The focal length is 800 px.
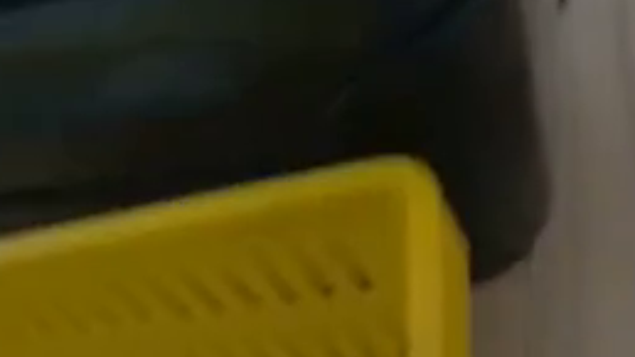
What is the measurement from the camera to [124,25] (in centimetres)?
15.3

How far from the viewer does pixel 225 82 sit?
0.151 meters

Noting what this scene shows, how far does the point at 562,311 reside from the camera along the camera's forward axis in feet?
0.769

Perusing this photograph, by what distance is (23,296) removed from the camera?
0.174 m

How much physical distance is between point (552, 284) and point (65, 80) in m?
0.152

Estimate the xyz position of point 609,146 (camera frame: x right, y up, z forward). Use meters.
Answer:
(0.098, 0.011, 0.261)

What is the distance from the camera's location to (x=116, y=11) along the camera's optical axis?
154mm

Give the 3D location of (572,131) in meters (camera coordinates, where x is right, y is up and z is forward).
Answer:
(0.088, 0.016, 0.271)

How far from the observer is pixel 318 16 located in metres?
0.138

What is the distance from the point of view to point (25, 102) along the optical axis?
17.5 centimetres

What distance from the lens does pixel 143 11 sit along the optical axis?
15.1 centimetres

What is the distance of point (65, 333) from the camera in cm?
18.5

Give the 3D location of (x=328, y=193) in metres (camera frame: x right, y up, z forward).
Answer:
(0.002, -0.003, 0.138)
